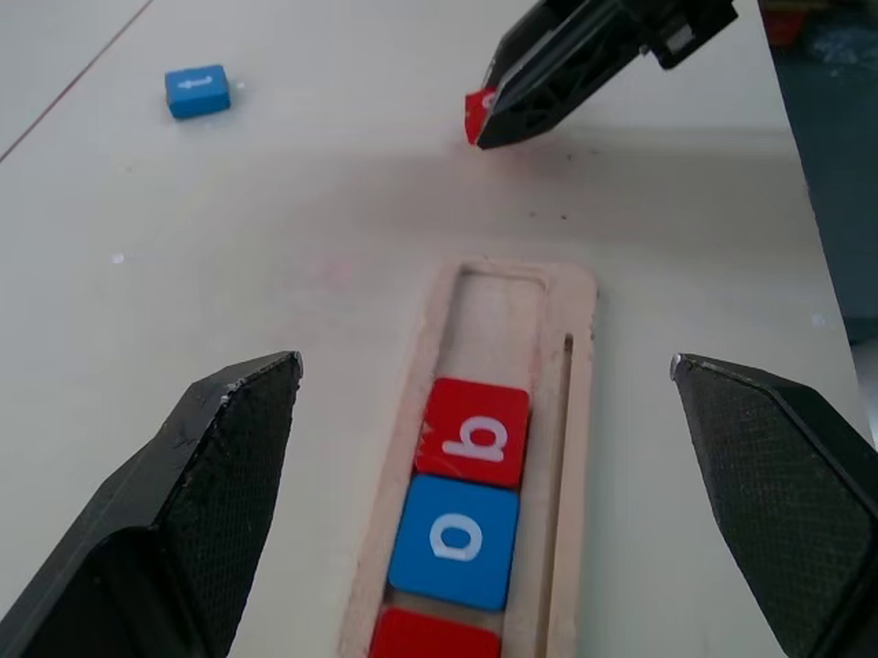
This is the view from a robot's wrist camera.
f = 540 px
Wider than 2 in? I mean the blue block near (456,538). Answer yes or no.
no
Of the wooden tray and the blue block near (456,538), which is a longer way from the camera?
the wooden tray
